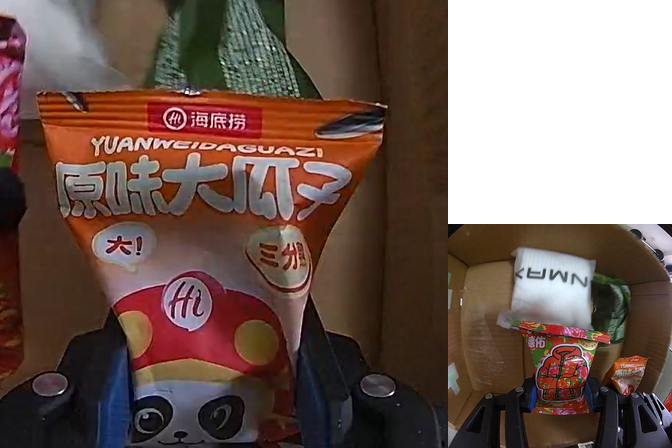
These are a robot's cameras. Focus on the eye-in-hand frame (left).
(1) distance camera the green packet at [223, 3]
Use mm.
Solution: 154 mm.
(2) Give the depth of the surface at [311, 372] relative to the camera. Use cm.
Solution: 8.5 cm.
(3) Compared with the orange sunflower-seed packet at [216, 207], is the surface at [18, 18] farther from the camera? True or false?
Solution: True.
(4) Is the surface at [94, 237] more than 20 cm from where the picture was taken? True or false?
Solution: False.
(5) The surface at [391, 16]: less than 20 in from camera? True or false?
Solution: True.
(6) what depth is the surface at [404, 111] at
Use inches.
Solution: 6.3 in.
